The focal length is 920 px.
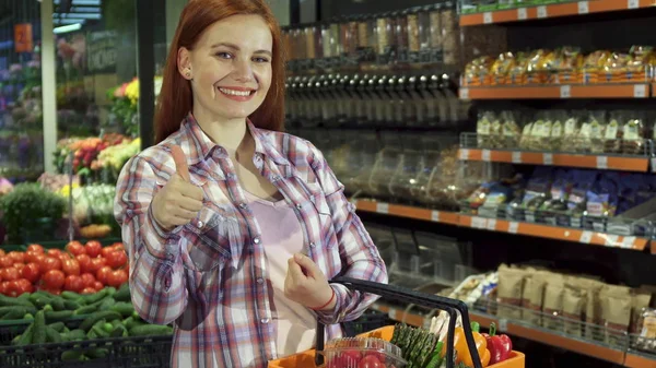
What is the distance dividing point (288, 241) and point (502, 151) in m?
3.05

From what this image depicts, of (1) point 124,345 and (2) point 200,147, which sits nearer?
(2) point 200,147

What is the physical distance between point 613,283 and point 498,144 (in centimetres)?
91

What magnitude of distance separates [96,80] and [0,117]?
26.6 inches

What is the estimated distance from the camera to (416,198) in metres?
5.32

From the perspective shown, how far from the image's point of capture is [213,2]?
1.74m

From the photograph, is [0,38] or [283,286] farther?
[0,38]

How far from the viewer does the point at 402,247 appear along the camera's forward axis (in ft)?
18.6

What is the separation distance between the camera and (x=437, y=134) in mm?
5492

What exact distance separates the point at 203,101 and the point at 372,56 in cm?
386

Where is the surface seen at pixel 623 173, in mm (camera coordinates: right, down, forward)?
(1440, -53, 4496)

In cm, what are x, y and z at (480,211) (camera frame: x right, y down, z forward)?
(79, 14, 480)

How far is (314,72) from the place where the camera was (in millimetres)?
6016

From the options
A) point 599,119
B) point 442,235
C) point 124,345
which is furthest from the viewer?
point 442,235

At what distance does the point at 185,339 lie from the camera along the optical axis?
1.73 meters

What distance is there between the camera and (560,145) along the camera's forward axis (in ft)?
14.8

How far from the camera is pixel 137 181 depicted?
1.63 meters

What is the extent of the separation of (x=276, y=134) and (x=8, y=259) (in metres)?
2.57

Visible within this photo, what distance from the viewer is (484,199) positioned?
4832 mm

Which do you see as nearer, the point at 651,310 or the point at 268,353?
the point at 268,353

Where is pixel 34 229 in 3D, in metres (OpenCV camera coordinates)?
(-1.87, 0.29, 5.90)

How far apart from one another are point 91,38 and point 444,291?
2.97 metres

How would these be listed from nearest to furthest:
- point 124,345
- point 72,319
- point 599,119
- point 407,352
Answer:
point 407,352 < point 124,345 < point 72,319 < point 599,119
